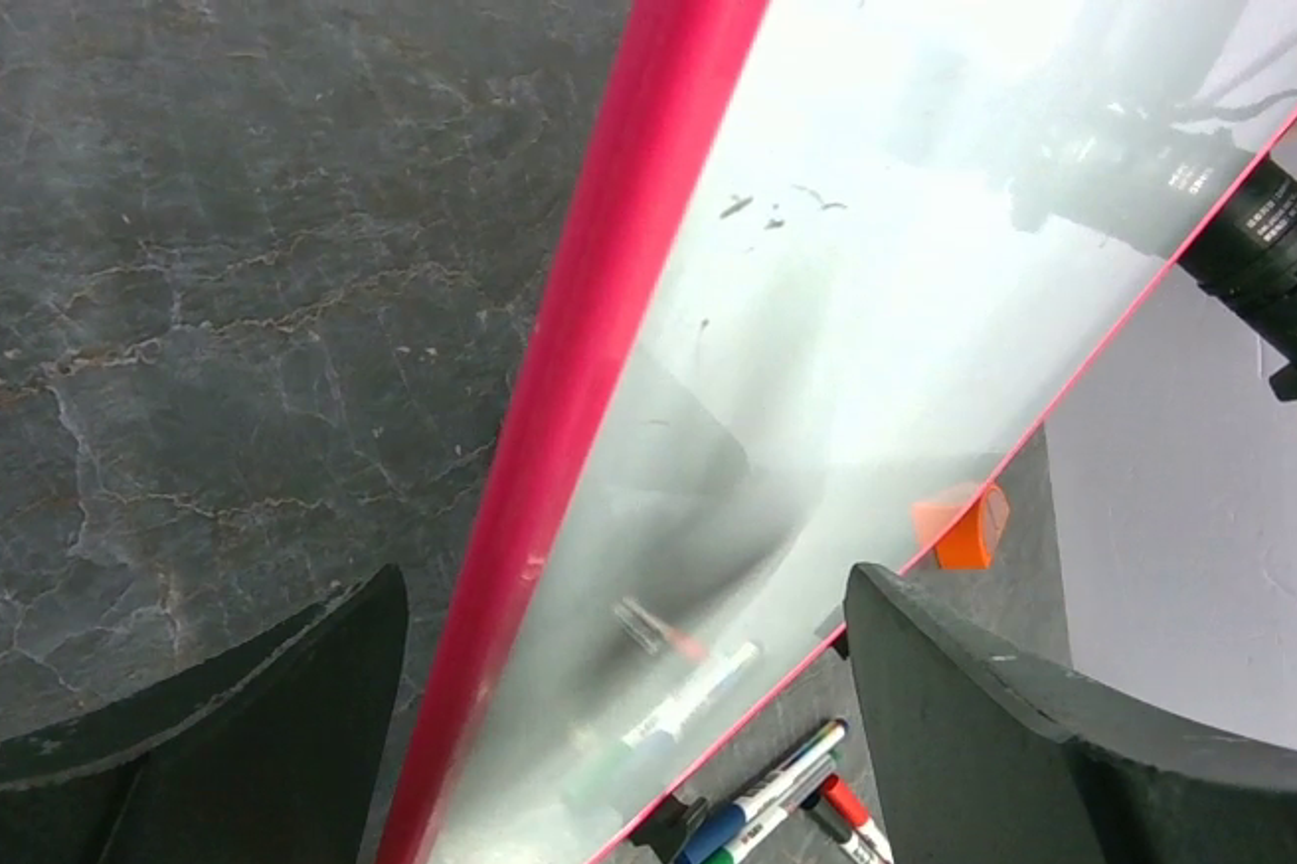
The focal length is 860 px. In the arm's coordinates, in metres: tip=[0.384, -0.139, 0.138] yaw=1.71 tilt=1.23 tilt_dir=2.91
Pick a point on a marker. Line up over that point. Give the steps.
Marker: at (772, 785)
Spot straight below the gripper: (290, 606)
Error right in the image ~ 0.231 m
Error up in the image ~ -0.074 m
Image right, in the arm's axes = (cos(yaw), sin(yaw)) = (cos(1.71), sin(1.71)) = (-0.139, 0.990)
Image up, in the arm's axes = (-sin(yaw), cos(yaw)) = (-0.990, -0.139)
Move = error right * image right + error up * image up = 0.231 * (-0.139, 0.990) + (-0.074) * (-0.990, -0.139) = (0.041, 0.239) m
Target = tip + move = (0.384, -0.139) + (0.041, 0.239) = (0.425, 0.100) m
Distance to move = sqrt(0.041**2 + 0.239**2) = 0.242 m
Lined up to begin with (within 0.02 m)? 0.242 >= 0.02, so no
